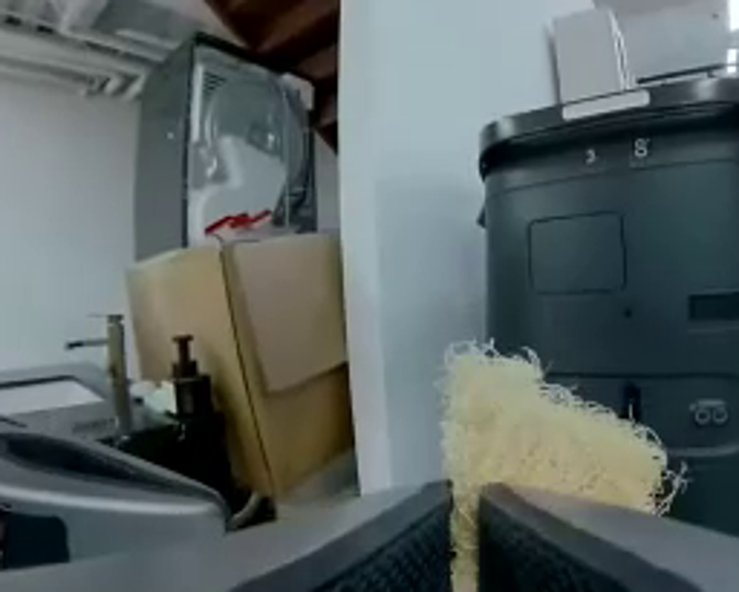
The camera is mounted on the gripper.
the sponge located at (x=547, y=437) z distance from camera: 11 centimetres.
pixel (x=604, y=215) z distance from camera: 60 centimetres.
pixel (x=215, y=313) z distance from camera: 79 centimetres.
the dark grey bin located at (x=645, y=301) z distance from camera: 57 centimetres.
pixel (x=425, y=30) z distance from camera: 98 centimetres.
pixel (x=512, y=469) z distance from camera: 11 centimetres.
